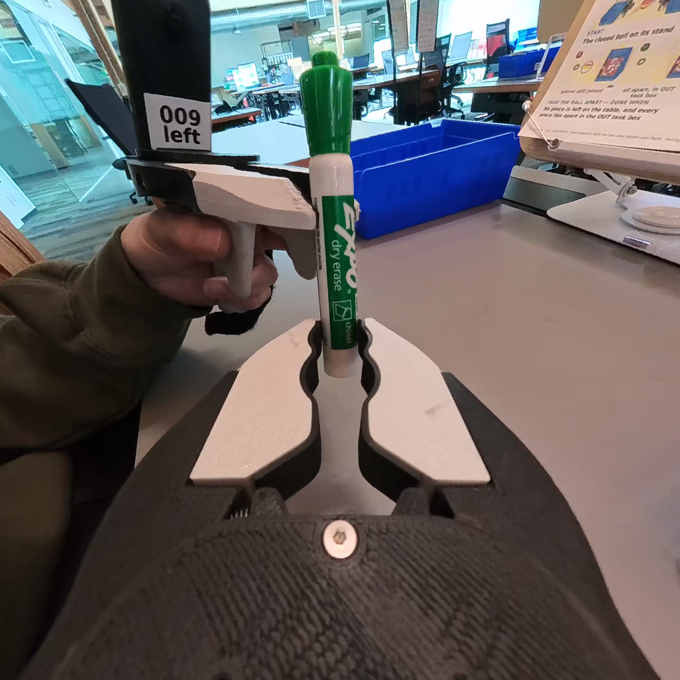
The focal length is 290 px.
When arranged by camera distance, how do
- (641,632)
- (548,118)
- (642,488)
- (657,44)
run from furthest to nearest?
(548,118) → (657,44) → (642,488) → (641,632)

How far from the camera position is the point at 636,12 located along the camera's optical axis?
0.945 ft

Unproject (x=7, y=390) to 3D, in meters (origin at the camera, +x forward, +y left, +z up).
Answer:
(0.236, 0.275, -0.042)

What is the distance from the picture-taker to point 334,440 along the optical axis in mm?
220

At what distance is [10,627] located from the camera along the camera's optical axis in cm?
16.9

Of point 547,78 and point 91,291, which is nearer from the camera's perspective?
point 91,291

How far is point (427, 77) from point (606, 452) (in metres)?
3.870

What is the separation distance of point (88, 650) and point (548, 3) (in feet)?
7.808

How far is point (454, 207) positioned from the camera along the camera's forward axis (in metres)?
0.475

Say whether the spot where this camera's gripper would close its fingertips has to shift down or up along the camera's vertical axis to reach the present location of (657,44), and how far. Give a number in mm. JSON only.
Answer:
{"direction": "up", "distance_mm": 278}

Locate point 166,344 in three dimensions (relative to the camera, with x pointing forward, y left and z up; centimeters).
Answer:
(26.0, 15.8, -0.4)

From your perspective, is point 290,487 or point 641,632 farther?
point 641,632

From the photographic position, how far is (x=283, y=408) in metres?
0.081

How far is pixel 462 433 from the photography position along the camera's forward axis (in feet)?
0.242

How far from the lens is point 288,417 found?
7.8 cm

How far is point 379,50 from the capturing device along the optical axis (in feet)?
15.599

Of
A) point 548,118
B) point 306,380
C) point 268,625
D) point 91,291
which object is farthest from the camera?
point 548,118

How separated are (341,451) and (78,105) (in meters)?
6.810

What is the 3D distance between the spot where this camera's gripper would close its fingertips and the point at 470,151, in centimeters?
42.3

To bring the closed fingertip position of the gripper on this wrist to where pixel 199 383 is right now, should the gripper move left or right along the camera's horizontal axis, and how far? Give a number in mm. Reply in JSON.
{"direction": "left", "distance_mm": 139}

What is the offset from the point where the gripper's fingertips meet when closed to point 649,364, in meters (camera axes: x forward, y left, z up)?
(0.085, -0.249, -0.028)

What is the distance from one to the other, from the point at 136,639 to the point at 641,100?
49.4 cm

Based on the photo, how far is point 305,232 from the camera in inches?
6.47

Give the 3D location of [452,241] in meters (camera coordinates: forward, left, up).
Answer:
(0.421, -0.166, 0.145)

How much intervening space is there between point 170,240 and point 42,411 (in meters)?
0.220

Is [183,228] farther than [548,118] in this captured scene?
No

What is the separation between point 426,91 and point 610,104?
368.8cm
